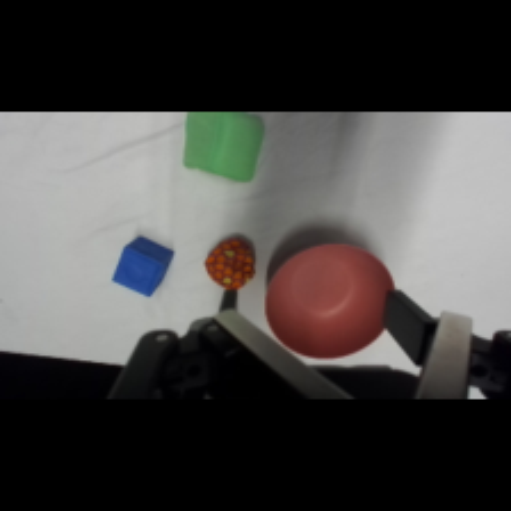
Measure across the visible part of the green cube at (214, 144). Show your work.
Real size ≈ 9.3 cm
Edges: (186, 143), (259, 148)
Size in pixels = √((259 - 186)² + (148 - 143)²) = 73 px
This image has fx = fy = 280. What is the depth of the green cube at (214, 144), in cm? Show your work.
Distance = focal length × real size / size in pixels = 280 × 9.3 / 73 = 35.7 cm
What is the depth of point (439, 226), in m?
0.40
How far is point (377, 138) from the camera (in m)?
0.37
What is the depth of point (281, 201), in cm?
39.3
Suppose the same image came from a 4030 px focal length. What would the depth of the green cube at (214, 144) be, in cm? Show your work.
Distance = focal length × real size / size in pixels = 4030 × 9.3 / 73 = 513.4 cm
